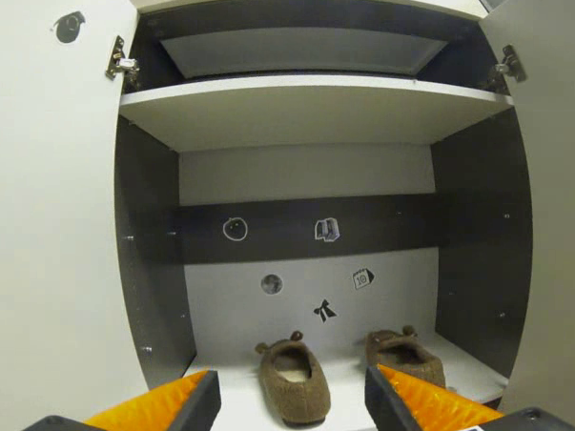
Q: What distance separates pixel column 321, row 110 from the camera?
A: In camera coordinates, pixel column 321, row 110 has a depth of 386 mm.
Q: I want to know how far pixel column 289, row 177 is from the camera.
A: Relative to the camera, pixel column 289, row 177 sits at a depth of 546 mm.
Q: Need depth of pixel column 125, row 119 from the camera.
A: The camera sees pixel column 125, row 119 at a depth of 328 mm.
Q: Which is nearer to the camera, would you say: pixel column 70, row 335 or pixel column 518, row 106?
A: In the comparison between pixel column 70, row 335 and pixel column 518, row 106, the closer to the camera is pixel column 70, row 335.
Q: Quick check: how far is pixel column 289, row 177 from pixel column 518, row 106?
A: The distance separating pixel column 289, row 177 and pixel column 518, row 106 is roughly 403 mm.
